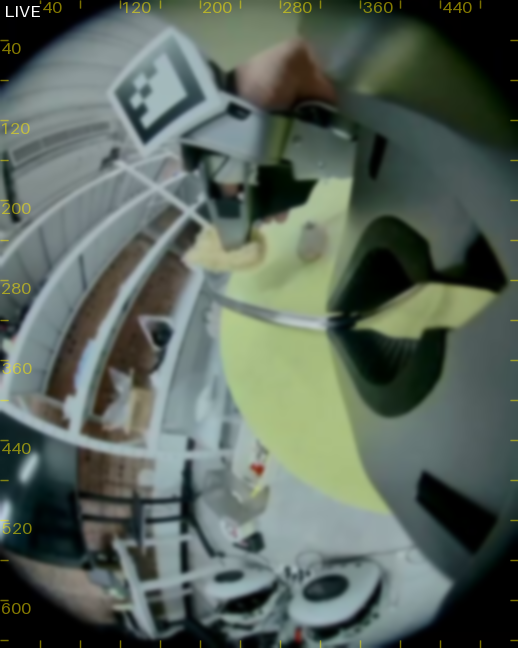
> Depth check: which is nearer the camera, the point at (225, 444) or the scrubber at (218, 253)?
The scrubber at (218, 253).
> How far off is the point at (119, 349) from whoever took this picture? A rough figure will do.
44 inches.
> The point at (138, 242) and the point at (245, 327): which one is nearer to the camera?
The point at (245, 327).
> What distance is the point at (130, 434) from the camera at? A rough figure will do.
25 inches.
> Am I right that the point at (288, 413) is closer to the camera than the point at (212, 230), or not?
Yes.
